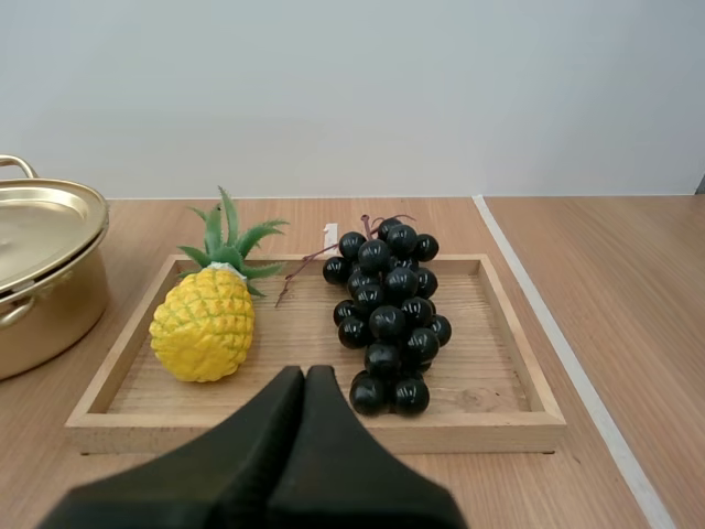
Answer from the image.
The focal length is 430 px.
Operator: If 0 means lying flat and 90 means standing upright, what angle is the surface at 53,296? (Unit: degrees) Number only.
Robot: 72
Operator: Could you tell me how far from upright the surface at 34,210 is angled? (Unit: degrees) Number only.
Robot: 82
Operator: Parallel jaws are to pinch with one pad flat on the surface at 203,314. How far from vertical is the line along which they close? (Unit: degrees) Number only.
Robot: 26
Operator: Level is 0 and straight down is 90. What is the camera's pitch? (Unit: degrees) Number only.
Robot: 35
